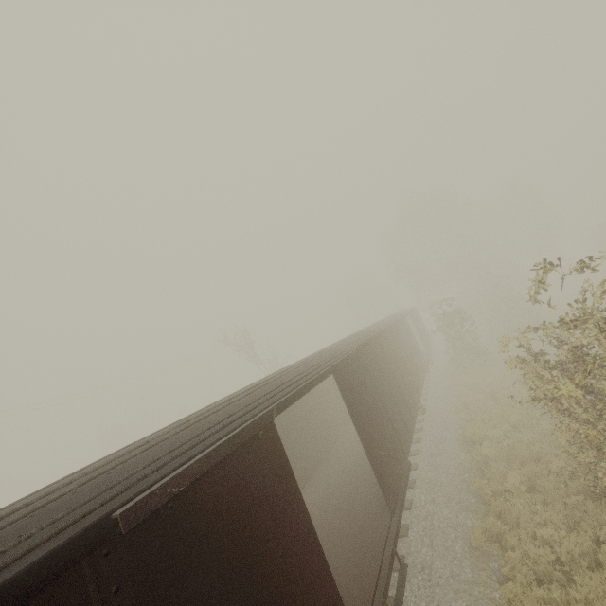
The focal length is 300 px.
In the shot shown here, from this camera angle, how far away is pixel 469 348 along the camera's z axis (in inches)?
802

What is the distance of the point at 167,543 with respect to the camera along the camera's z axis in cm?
267

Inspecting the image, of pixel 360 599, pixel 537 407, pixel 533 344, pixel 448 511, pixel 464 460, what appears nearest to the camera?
pixel 360 599

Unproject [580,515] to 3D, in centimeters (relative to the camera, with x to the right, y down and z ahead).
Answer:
(612, 468, 668)

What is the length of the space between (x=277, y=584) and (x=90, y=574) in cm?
218

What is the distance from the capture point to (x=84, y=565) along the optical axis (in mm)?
2158

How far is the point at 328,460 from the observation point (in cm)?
1111

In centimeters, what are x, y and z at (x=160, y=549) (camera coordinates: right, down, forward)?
(-122, 212, 260)

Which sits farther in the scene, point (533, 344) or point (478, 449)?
point (533, 344)

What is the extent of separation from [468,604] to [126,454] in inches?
266

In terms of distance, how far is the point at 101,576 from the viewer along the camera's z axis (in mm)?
2234

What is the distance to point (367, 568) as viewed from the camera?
554 cm

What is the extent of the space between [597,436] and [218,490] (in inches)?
294

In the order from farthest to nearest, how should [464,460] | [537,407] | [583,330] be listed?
[537,407] → [464,460] → [583,330]

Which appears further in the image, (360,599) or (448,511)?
(448,511)

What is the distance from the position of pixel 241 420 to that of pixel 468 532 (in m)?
6.99

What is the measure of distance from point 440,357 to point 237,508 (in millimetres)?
27276

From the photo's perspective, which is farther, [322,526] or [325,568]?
[322,526]

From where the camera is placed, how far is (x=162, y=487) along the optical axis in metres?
2.69

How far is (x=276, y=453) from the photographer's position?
4328 millimetres

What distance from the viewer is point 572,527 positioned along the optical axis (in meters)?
6.61

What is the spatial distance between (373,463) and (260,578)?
418 cm

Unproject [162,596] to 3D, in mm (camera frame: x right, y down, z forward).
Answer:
(-1149, 2395, 2477)
